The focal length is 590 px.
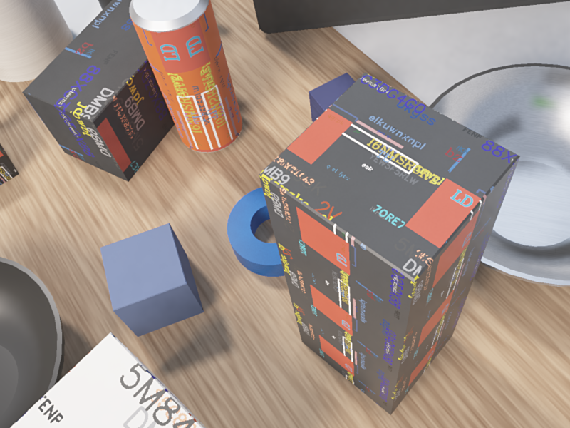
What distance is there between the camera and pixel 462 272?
26.3 centimetres

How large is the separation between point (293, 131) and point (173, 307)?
0.589ft

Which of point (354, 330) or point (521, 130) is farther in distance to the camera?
point (521, 130)

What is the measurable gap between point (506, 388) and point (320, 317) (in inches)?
5.39

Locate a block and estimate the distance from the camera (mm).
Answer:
(150, 280), 372 mm

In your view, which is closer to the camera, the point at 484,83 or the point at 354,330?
the point at 354,330

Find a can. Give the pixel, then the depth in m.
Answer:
[190, 70], 0.400 m

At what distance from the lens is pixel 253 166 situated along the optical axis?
0.469 m

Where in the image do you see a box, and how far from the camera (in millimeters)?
(383, 232), 206 millimeters

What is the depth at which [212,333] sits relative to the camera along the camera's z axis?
0.400 meters

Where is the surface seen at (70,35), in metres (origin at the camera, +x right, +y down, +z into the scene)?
(-0.207, -0.172, 0.568)

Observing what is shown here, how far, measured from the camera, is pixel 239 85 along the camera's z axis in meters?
0.517

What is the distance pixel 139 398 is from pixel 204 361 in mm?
90

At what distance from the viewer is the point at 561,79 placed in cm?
42.3

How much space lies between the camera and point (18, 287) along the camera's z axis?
40.7 centimetres

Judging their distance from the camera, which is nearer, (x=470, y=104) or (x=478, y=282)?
(x=478, y=282)

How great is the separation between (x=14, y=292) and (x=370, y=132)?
29.8cm

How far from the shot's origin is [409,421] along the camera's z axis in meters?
0.357

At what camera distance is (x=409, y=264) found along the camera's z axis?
7.82 inches

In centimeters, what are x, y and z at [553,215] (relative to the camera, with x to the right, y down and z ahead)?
(18.9, 0.1, 41.3)
